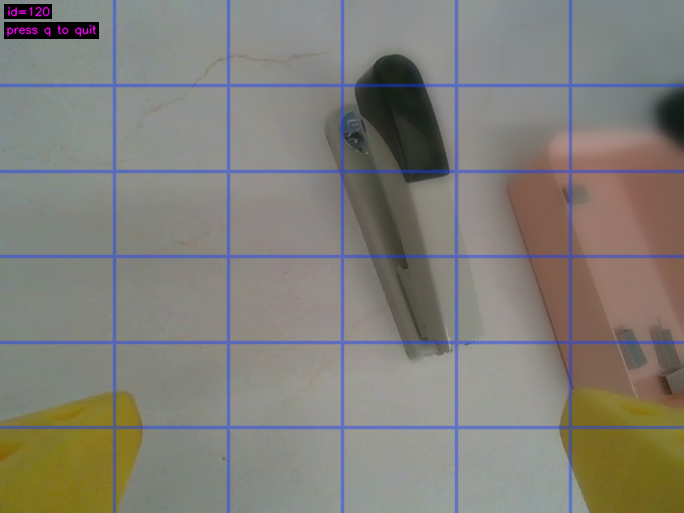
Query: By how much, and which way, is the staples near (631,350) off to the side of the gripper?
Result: right 18.4 cm
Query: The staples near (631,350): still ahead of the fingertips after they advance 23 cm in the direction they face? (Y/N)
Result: N
